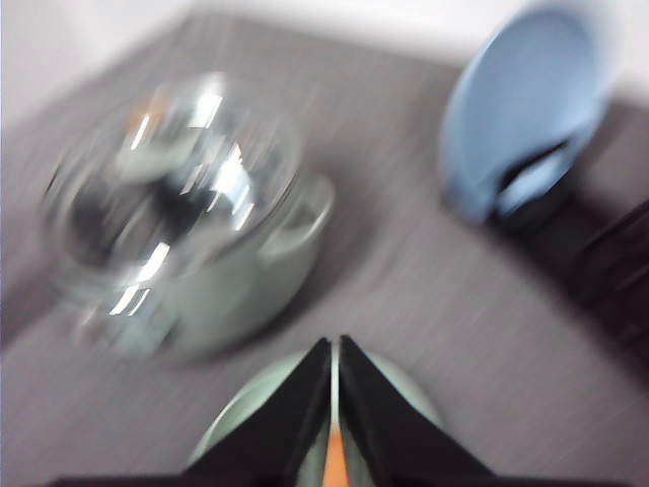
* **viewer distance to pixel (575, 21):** 17.3 in
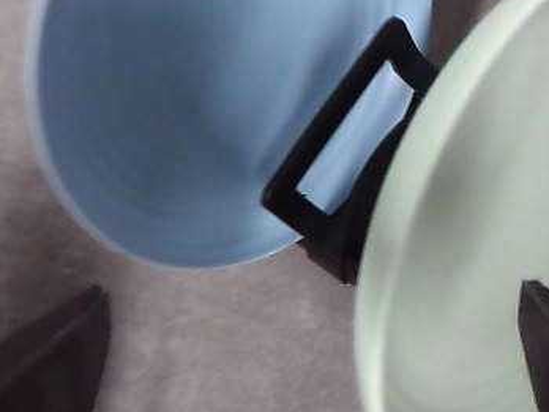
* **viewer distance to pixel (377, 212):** 7.2 in
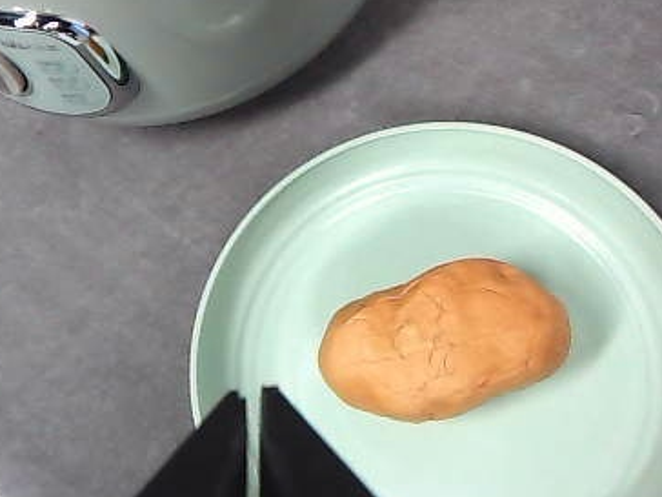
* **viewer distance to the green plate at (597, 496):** 12.5 in
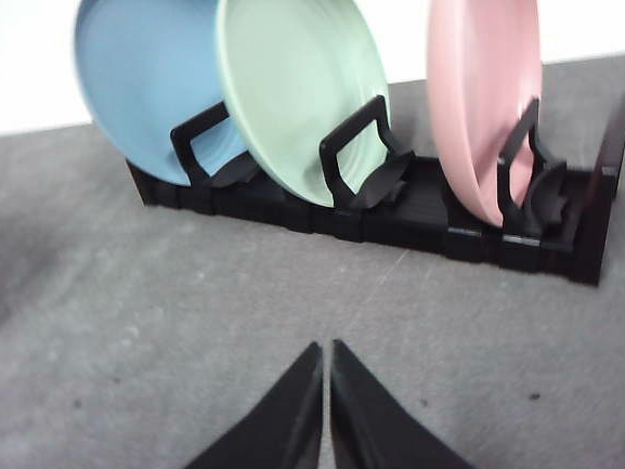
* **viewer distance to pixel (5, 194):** 22.9 in
